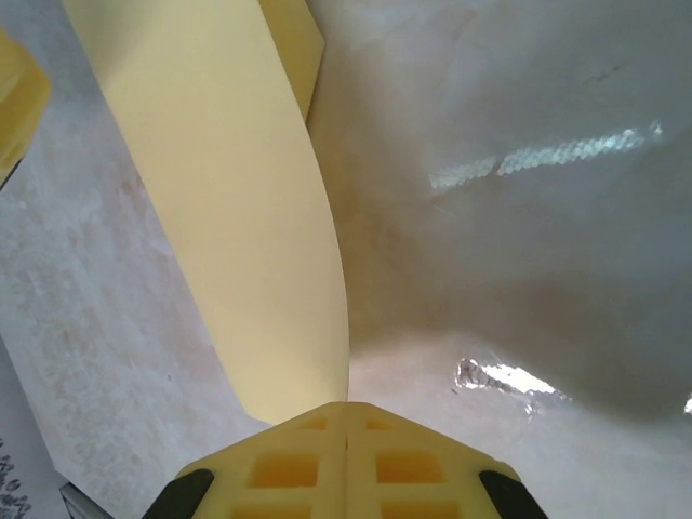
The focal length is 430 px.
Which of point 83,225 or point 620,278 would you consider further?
point 83,225

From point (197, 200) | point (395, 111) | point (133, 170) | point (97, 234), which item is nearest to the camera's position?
point (395, 111)

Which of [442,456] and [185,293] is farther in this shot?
[185,293]

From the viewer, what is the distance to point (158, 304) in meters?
0.207

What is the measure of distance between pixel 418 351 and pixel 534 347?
30 millimetres

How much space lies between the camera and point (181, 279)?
7.29 inches

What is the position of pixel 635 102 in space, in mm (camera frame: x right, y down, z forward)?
(48, -27, 71)

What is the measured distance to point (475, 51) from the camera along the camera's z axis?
84mm

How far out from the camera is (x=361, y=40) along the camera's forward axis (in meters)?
0.099

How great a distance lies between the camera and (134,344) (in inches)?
9.49

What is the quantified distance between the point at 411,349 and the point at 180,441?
7.26 inches

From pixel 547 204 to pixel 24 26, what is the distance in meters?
0.262

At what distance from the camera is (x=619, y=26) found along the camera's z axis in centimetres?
6.9

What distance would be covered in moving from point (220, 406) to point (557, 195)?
6.71 inches

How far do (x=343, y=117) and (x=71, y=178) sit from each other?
7.58 inches

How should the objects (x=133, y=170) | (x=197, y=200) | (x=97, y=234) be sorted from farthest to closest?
(x=97, y=234) → (x=133, y=170) → (x=197, y=200)

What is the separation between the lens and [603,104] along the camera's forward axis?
0.241ft

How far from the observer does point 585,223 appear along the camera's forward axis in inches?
3.17

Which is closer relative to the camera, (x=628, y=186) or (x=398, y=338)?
(x=628, y=186)

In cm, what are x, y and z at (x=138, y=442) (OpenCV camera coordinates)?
(-14.1, 12.1, 28.6)

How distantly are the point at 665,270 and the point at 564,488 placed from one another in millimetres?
56

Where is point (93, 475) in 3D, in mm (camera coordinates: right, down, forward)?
(-242, 202, 402)

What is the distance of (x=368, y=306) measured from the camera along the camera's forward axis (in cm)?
12.0
